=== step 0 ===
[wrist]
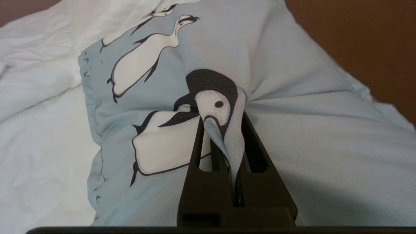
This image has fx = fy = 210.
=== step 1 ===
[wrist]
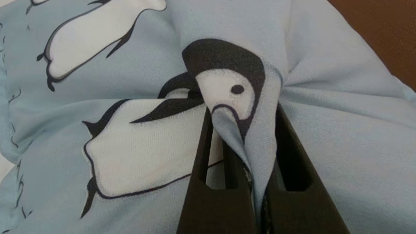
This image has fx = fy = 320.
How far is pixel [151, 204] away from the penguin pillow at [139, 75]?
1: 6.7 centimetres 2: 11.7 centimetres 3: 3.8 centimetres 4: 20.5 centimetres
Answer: 1
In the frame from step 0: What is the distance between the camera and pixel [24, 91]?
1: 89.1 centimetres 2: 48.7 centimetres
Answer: 1
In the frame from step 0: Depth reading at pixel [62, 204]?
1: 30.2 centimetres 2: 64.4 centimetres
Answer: 2
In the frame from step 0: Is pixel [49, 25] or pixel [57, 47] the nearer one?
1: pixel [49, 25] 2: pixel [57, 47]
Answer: 2
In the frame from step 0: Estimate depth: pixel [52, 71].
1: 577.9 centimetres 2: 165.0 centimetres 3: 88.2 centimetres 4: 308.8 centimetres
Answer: 3
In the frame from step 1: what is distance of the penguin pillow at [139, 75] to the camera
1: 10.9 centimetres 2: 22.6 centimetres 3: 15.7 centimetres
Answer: 3
